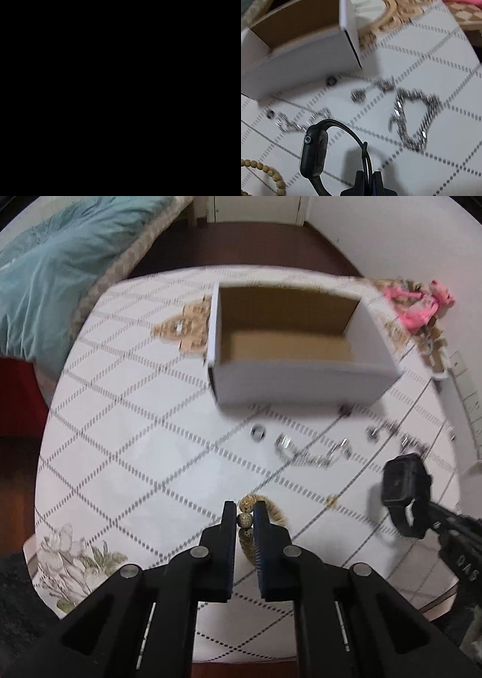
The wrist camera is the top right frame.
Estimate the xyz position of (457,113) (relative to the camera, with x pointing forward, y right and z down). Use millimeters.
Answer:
(156, 102, 12)

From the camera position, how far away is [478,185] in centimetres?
11.8

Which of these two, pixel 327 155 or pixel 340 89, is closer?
pixel 327 155

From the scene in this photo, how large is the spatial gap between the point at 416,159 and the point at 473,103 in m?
0.091

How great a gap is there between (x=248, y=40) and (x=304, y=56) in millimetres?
144

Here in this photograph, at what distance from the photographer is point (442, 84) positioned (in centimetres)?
17.4

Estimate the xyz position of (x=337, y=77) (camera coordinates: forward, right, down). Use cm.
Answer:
(21.0, -3.0, -2.7)

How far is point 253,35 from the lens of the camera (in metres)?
0.229

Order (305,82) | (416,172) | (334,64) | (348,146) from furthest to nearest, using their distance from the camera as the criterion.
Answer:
(305,82) → (334,64) → (348,146) → (416,172)

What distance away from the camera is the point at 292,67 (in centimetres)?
18.1

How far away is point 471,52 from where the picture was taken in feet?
0.602

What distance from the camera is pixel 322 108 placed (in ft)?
0.644

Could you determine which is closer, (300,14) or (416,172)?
(416,172)

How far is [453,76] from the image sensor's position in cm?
17.5

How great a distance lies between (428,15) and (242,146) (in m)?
0.355

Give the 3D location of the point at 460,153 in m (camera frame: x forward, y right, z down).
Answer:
(0.138, 0.099, 0.051)

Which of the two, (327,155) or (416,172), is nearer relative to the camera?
(416,172)

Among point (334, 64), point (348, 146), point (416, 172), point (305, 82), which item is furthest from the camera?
point (305, 82)

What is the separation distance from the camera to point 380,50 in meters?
0.213

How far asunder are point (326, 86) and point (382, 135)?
0.095 meters

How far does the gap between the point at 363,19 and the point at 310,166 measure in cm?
23.3

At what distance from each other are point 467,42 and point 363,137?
0.629 feet

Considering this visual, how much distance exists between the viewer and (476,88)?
0.162 meters
